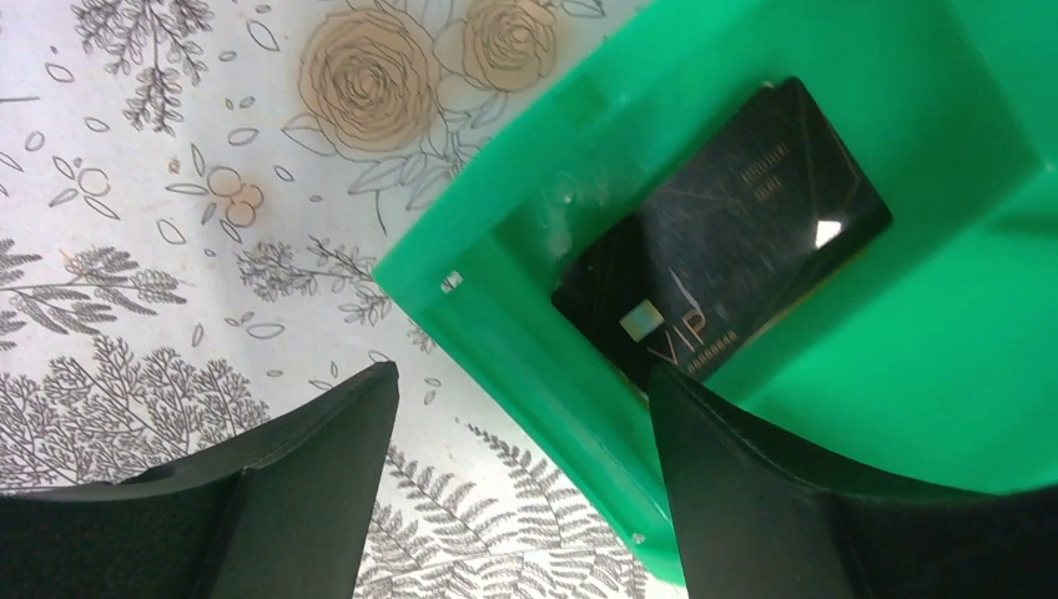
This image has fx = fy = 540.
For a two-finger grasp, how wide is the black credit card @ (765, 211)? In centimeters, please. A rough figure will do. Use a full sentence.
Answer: The width across the black credit card @ (765, 211) works out to 5 cm.
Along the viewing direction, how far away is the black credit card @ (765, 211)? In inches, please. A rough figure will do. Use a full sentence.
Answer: In this image, the depth of the black credit card @ (765, 211) is roughly 6 in.
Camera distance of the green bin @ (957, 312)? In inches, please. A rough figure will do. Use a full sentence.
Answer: The depth of the green bin @ (957, 312) is 6 in.
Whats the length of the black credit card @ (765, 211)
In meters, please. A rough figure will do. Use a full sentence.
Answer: From one end to the other, the black credit card @ (765, 211) is roughly 0.09 m.
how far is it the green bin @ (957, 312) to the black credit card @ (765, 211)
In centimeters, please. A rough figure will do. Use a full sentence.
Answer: The green bin @ (957, 312) and the black credit card @ (765, 211) are 7 cm apart.
